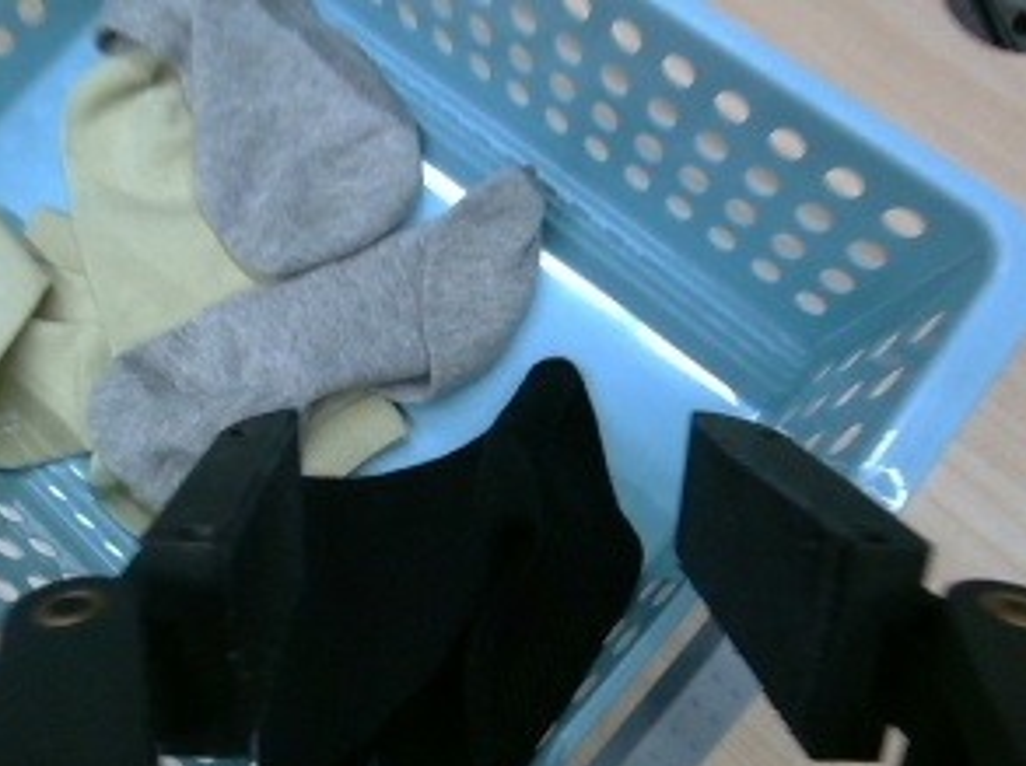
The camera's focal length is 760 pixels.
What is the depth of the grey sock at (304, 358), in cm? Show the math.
Actual size ~ 13.8 cm
Opposite edges: (101, 451), (537, 253)
Size in the image = sqrt((537 - 101)**2 + (451 - 253)**2) = 479 px
Distance from the camera = focal length * actual size / size in the image = 760 * 13.8 / 479 = 21.9 cm
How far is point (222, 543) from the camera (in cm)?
6.9
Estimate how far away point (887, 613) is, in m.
0.069
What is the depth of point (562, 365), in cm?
22.3
